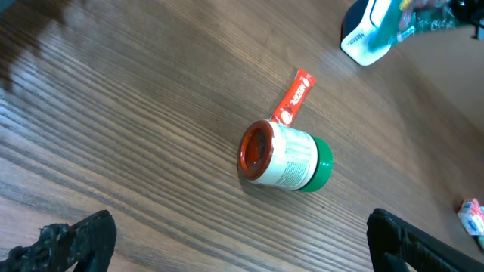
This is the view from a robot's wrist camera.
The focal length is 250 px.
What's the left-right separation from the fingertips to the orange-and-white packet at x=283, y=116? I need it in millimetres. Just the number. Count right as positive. 53
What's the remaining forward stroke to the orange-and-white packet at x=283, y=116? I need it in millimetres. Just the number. 231
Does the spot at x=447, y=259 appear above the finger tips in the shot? no
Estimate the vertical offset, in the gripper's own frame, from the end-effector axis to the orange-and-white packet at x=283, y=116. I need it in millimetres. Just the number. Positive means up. -47
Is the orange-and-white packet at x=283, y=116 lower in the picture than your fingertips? no
